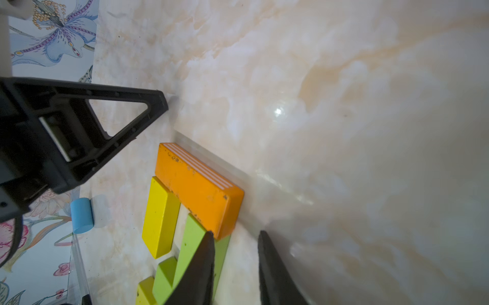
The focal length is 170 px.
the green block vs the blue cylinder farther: blue cylinder
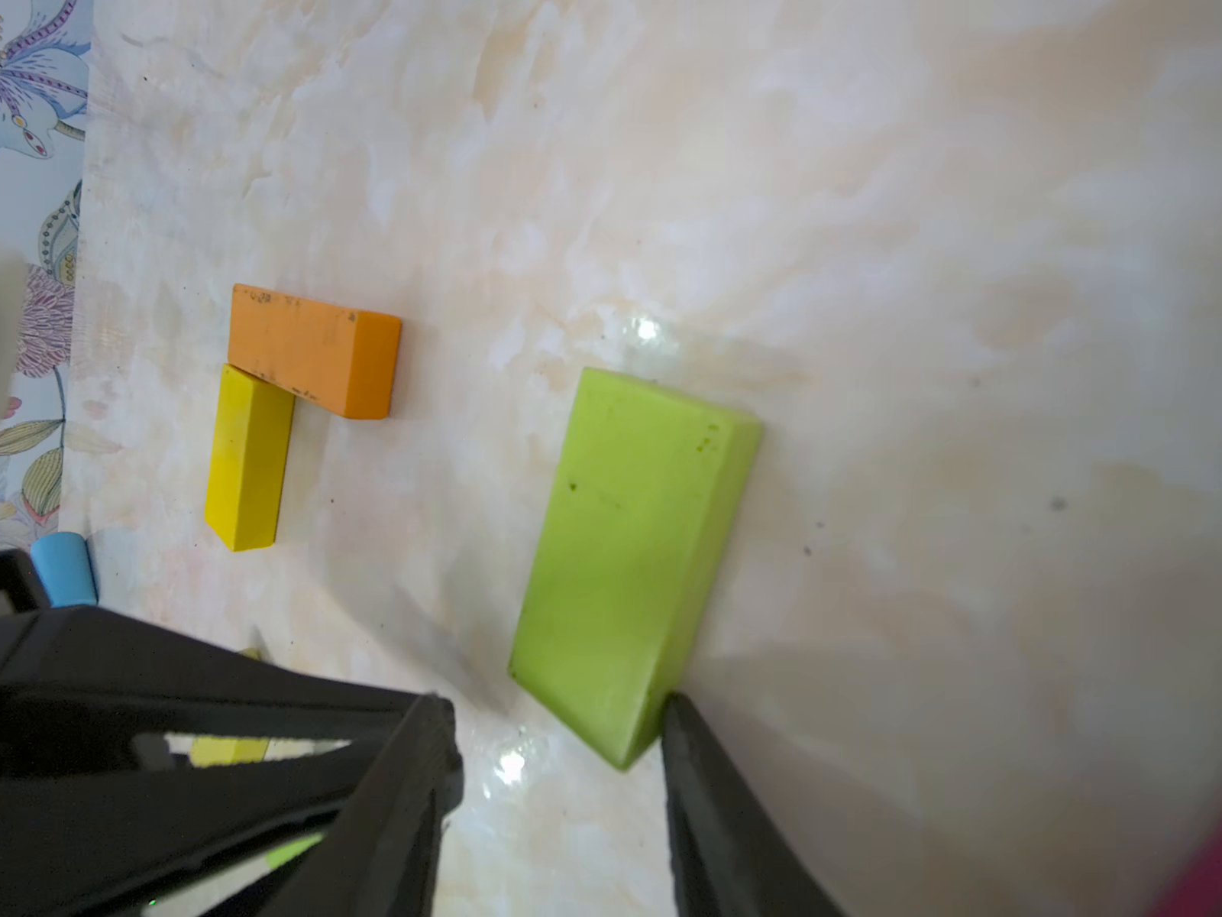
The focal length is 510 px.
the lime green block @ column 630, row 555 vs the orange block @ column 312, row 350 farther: orange block
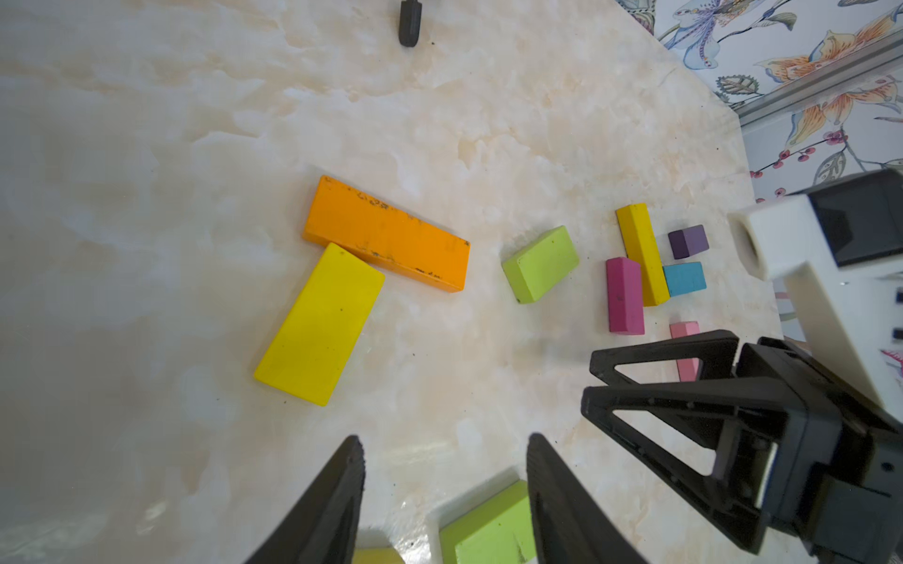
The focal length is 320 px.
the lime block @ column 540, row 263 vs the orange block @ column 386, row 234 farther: lime block
